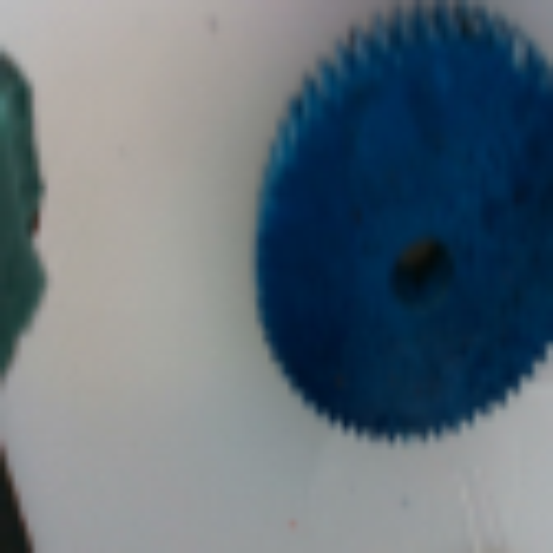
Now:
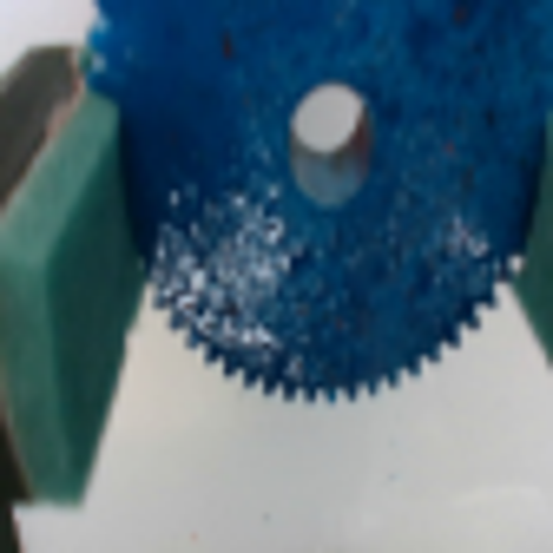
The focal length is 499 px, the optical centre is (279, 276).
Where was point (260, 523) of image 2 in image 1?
out of view
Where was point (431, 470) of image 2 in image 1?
out of view
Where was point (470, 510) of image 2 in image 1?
out of view
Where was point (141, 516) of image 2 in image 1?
out of view
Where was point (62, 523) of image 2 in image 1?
out of view
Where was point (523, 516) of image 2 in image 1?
out of view
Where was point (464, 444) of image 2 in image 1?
out of view
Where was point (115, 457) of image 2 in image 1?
out of view
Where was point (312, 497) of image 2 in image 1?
out of view
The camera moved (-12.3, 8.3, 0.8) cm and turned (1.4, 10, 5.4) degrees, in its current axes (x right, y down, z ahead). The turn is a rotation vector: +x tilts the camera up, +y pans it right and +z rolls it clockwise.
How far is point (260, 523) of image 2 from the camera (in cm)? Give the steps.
Match in image 1: out of view, so can't triangulate
Depth by eye ~ 22.1 cm
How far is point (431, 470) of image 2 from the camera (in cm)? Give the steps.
Match in image 1: out of view, so can't triangulate
Depth by eye ~ 21.6 cm
